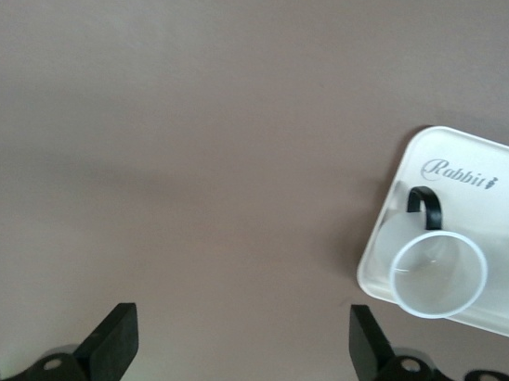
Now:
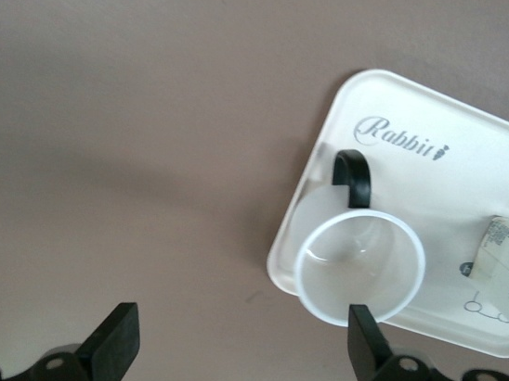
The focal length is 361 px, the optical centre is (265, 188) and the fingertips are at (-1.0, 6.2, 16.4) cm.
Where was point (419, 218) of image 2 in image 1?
[478, 234]
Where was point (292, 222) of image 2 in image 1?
[376, 242]
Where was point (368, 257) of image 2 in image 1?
[438, 266]
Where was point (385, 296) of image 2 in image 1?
[453, 297]
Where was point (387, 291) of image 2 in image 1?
[455, 293]
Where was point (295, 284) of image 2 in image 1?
[386, 290]
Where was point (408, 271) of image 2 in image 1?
[473, 277]
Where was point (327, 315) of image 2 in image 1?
[416, 311]
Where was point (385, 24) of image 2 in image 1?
[442, 92]
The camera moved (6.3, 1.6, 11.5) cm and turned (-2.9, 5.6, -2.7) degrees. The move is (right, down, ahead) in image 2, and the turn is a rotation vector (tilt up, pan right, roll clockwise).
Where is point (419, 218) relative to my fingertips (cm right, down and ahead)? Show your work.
Match in image 1: (478, 234)
Lens distortion: small, but the shift is too small to rely on once the turn is undone
Depth: about 34.4 cm
Right of the camera = (x - centre x) * depth / focal length = (419 - 265) * 34.4 / 361 = 14.7 cm
Down from the camera = (y - centre y) * depth / focal length = (218 - 188) * 34.4 / 361 = 2.9 cm
From the fingertips = (right, down, depth) - fingertips = (14.7, 2.9, 34.4) - (-1.0, 6.2, 16.4) = (15.7, -3.3, 18.0) cm
Between the fingers? no
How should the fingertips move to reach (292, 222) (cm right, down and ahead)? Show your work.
Match in image 1: (376, 242)
Lens distortion: small
With the camera's turn undone = (376, 242) rotated by (2.9, -5.6, 2.7) degrees = (336, 227)
Parallax in x = 336 - 292 = 44 px
Pixels from centre = 336 - 265 = 71 px
Depth = (focal length * move right - pixels from centre * move ahead) / parallax = (361 * 6.3 - 71 * 11.5) / 44 = (2274.3 - 816.5) / 44 = 1457.8 / 44 = 33.1 cm
Right of the camera = (x - centre x) * depth / focal length = (292 - 265) * 33.1 / 361 = 2.5 cm
Down from the camera = (y - centre y) * depth / focal length = (222 - 188) * 33.1 / 361 = 3.1 cm
From the fingertips = (right, down, depth) - fingertips = (2.5, 3.1, 33.1) - (-1.0, 6.2, 16.4) = (3.5, -3.1, 16.7) cm
Between the fingers? no
